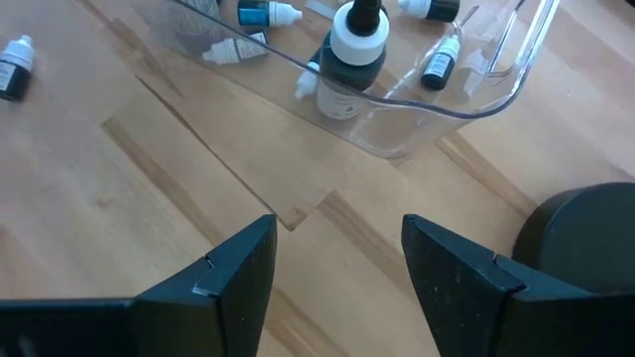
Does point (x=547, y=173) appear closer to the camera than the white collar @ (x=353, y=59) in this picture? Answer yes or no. no
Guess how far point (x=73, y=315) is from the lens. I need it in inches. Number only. 1.3
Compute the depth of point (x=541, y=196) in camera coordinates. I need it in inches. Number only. 9.7
